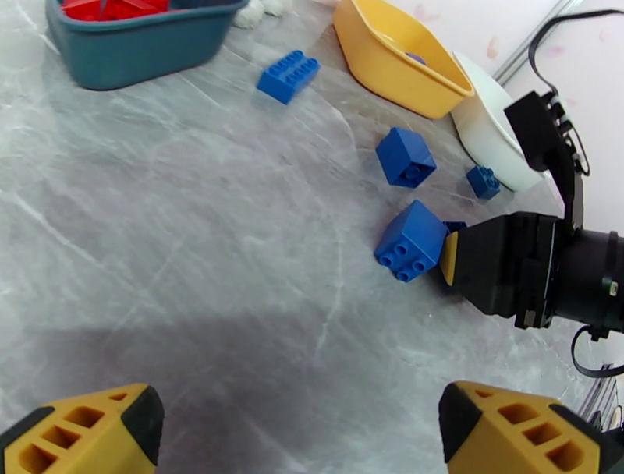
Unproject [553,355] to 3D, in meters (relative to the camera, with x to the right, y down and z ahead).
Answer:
(0.285, 0.126, 0.268)

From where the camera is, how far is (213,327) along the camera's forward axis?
0.15 meters

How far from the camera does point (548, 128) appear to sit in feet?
0.47

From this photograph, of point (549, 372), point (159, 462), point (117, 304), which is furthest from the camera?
point (549, 372)

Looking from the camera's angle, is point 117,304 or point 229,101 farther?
point 229,101

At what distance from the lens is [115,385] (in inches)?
4.68

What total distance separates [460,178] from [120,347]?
34.5 centimetres

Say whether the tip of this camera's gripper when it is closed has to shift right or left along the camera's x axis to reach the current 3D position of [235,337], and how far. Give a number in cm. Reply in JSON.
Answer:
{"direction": "left", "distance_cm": 3.6}

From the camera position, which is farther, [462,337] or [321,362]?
[462,337]

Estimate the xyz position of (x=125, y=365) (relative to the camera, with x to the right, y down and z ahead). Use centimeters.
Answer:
(-8.1, 5.5, 12.6)

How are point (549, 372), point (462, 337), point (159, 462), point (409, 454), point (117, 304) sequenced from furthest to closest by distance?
point (549, 372) > point (462, 337) > point (409, 454) > point (117, 304) > point (159, 462)

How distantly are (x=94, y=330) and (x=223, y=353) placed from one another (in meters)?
0.07

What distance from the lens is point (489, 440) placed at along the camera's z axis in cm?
6.0

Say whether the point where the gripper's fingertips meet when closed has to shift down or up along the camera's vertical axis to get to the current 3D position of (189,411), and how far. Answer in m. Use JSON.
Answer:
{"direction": "down", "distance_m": 0.028}

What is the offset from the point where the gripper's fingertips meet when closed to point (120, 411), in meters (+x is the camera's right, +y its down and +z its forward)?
(-0.051, -0.004, -0.022)

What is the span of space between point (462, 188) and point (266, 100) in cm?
21.8

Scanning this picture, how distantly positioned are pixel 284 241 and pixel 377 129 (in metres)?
0.17

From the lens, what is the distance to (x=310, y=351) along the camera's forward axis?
0.17 meters

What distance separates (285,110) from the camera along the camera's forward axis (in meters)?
0.25

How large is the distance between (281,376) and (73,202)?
0.483 feet

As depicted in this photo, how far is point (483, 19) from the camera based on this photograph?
18.98 inches

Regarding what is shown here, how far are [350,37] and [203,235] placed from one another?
0.30 metres

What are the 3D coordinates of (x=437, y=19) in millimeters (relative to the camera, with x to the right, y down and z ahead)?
(271, -451, 492)

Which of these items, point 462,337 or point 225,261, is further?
point 462,337

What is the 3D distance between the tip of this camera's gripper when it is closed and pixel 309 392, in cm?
7.2

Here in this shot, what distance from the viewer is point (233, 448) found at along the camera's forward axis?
12.8 cm

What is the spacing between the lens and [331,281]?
0.19m
